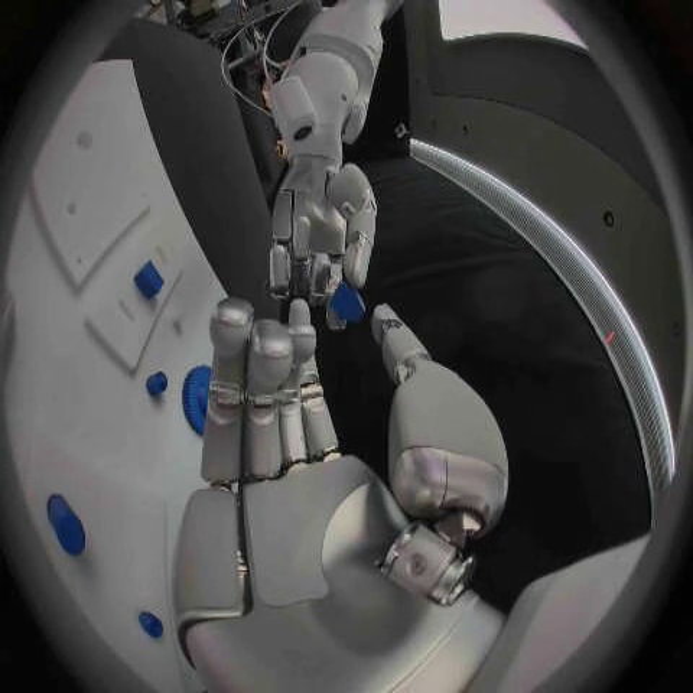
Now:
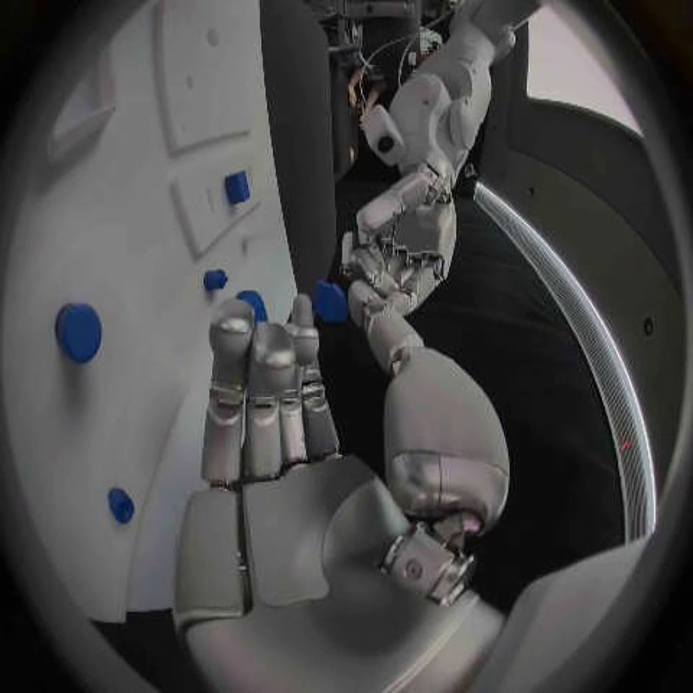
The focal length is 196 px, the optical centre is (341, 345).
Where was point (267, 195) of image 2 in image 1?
[188, 257]
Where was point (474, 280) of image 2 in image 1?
[426, 236]
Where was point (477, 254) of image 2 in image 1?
[423, 210]
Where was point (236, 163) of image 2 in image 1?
[142, 254]
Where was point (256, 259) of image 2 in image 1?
[193, 330]
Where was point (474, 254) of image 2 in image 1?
[421, 211]
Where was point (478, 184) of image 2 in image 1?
[412, 140]
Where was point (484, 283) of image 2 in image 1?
[436, 235]
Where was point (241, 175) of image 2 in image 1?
[148, 266]
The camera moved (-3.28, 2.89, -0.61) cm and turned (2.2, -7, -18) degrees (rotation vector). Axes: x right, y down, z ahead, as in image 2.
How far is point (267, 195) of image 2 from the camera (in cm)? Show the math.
In image 1: (188, 257)
Lens distortion: too large to triangulate
Depth by eye ≈ 21.4 cm
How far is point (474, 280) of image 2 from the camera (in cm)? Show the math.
In image 1: (426, 236)
Lens distortion: too large to triangulate
Depth by eye ≈ 109.6 cm
